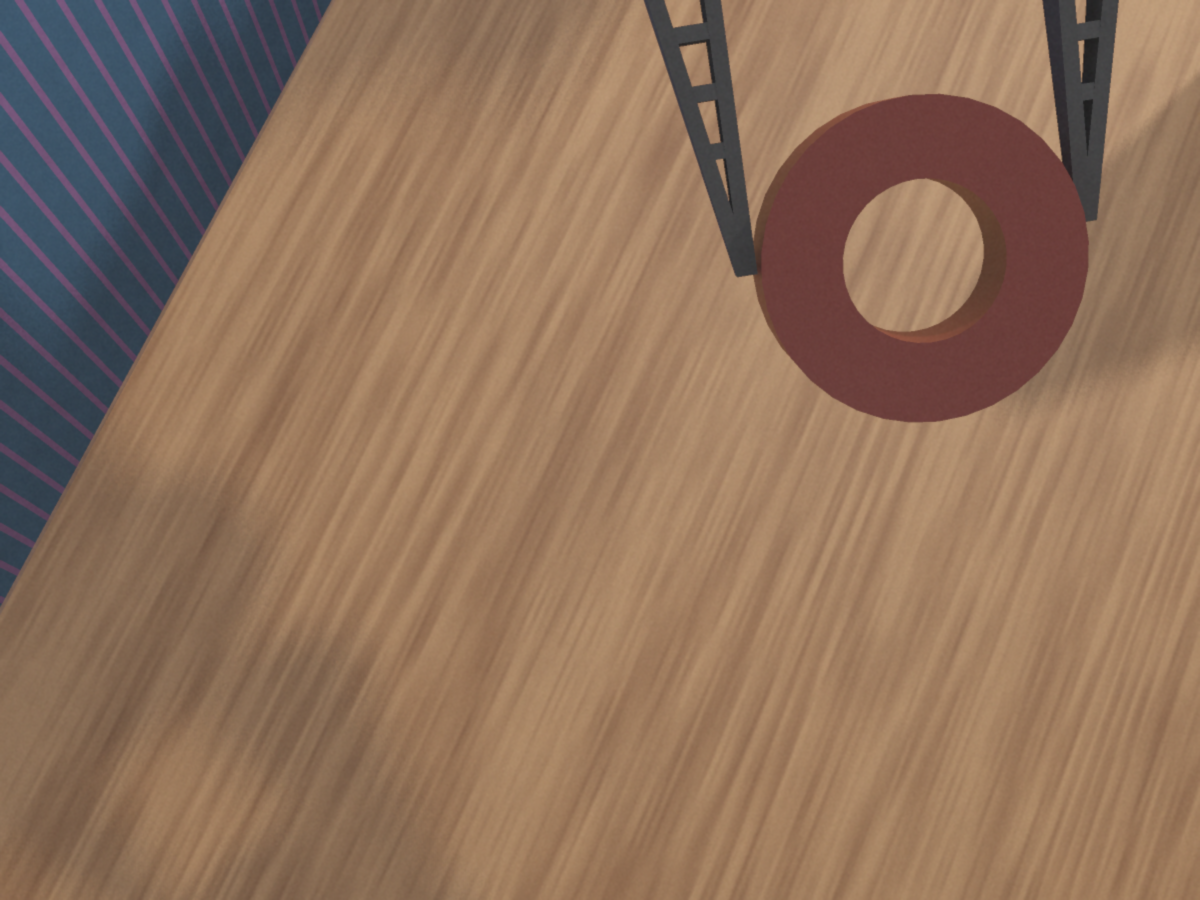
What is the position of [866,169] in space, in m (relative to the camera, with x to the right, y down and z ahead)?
(0.052, -0.054, 0.302)

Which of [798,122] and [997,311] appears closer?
[997,311]

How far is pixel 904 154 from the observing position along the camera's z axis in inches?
11.86

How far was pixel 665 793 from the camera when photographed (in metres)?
0.460

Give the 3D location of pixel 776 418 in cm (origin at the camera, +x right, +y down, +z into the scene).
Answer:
(5.5, -1.0, 49.0)

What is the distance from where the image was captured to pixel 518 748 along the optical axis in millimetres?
463

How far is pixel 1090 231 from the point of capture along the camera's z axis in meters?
0.506

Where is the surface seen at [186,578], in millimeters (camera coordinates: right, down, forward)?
(-126, 39, 476)

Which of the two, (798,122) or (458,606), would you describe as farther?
(798,122)

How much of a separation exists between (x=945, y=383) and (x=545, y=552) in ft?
0.637

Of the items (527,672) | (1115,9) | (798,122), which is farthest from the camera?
(798,122)

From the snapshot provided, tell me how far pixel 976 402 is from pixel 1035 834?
7.81 inches

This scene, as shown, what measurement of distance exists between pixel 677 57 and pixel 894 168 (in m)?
0.047

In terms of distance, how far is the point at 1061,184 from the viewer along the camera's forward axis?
302mm

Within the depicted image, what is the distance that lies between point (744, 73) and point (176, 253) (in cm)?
90.5

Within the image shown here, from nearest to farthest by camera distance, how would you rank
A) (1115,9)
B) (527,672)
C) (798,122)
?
(1115,9) → (527,672) → (798,122)

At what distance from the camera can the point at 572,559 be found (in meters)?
0.478

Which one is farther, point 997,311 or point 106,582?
point 106,582

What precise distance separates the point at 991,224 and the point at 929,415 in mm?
40

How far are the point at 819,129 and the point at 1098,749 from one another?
0.783 feet

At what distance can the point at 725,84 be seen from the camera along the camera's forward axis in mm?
303

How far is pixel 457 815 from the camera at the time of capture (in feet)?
1.504

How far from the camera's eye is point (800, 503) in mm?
483
